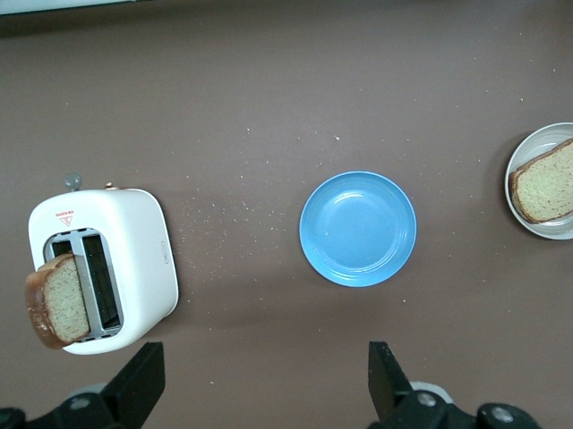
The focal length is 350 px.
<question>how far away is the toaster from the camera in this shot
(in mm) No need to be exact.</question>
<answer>454 millimetres</answer>
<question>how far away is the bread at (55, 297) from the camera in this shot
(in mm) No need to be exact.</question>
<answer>411 millimetres</answer>
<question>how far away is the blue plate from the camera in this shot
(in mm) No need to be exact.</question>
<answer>601 millimetres</answer>
